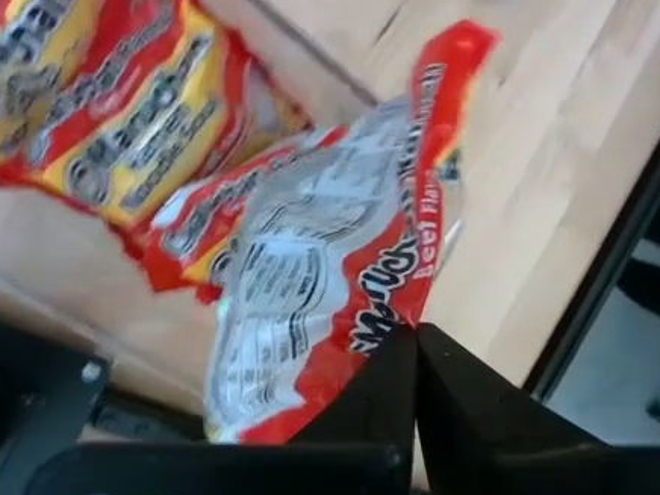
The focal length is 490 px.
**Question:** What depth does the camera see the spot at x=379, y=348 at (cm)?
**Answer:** 9 centimeters

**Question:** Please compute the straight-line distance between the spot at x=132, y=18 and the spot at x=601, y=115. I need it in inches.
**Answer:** 13 inches

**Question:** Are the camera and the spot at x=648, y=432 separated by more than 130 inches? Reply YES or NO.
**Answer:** NO

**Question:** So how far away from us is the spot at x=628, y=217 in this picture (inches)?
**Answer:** 15 inches

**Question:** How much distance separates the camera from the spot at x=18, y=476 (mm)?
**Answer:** 299 millimeters

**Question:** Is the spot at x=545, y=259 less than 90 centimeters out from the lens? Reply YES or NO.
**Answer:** YES

